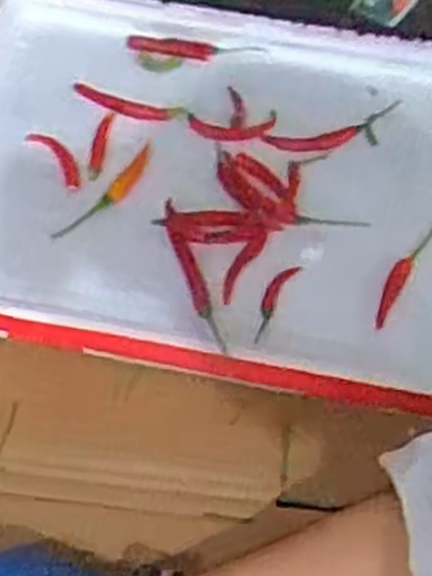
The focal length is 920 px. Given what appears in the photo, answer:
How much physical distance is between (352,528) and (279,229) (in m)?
0.222

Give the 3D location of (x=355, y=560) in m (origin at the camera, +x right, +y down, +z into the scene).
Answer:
(0.068, 0.133, 0.444)

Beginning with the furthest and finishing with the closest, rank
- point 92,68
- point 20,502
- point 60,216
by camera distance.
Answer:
point 92,68
point 60,216
point 20,502

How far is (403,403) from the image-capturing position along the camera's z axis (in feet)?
1.738

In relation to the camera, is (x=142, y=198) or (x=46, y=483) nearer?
(x=46, y=483)

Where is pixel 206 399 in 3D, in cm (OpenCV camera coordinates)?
(-0.6, 6.6, 54.0)

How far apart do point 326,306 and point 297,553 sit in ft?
0.565

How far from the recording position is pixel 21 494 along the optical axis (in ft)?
1.700

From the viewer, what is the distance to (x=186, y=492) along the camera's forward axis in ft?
1.722

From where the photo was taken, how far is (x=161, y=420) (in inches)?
21.12

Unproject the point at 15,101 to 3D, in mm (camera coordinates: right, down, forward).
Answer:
(-143, -132, 653)

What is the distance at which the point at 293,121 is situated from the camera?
2.179 feet

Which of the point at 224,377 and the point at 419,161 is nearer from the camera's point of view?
the point at 224,377

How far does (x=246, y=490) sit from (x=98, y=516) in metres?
0.086

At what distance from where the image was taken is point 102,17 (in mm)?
712

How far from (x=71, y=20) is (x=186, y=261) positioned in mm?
249

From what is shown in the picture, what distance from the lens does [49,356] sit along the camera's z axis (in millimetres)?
544

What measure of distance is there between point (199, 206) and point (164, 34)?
0.568ft

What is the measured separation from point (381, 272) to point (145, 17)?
279 millimetres

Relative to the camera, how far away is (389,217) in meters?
0.617

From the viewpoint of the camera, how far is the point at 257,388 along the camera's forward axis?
1.772 ft

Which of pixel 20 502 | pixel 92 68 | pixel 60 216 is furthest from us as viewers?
pixel 92 68

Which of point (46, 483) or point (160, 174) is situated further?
point (160, 174)
